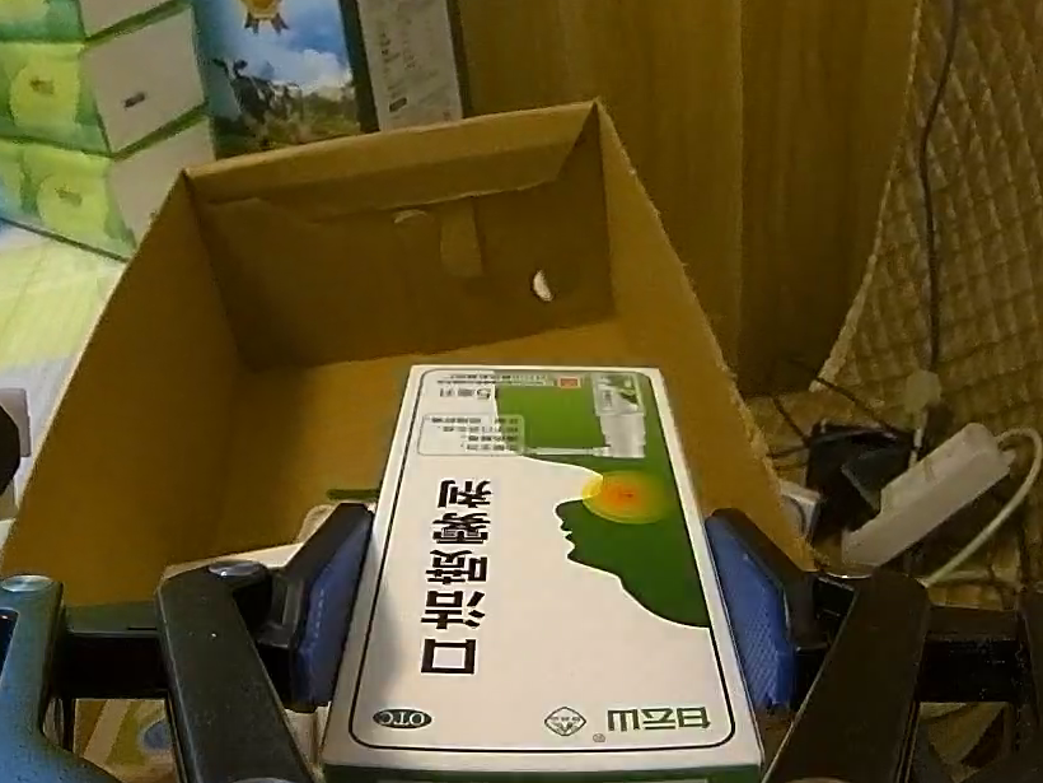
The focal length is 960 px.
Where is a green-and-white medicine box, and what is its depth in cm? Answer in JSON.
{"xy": [538, 616], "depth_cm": 11.2}
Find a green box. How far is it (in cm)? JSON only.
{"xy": [107, 93], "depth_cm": 57.2}
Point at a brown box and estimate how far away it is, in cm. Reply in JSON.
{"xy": [241, 374], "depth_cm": 49.8}
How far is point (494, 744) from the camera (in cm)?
9.3
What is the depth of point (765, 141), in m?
0.92
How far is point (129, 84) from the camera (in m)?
0.59
